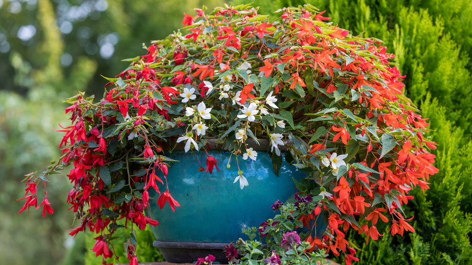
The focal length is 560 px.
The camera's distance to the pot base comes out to 4.1 ft.
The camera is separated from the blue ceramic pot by 4.0 ft.
